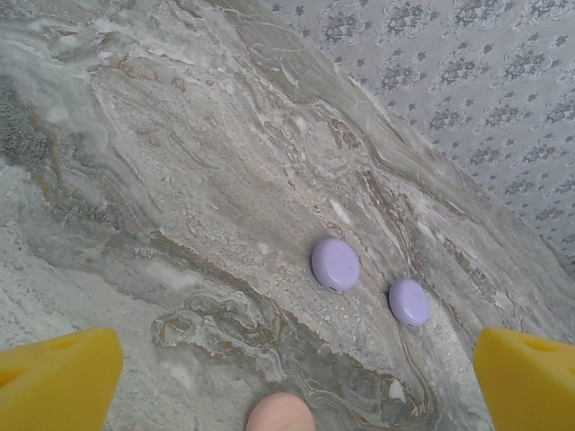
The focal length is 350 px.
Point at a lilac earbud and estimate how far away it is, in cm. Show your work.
Location: (334, 258)
Edge pixels: (316, 246), (354, 284)
Size in pixels = √((354 − 316)² + (284 − 246)²) = 54 px
Real size ≈ 4.9 cm
Depth = focal length × real size / size in pixels = 350 × 4.9 / 54 = 31.8 cm
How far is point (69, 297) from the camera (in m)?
0.20
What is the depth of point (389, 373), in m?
0.32
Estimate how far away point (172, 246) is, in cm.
25.1
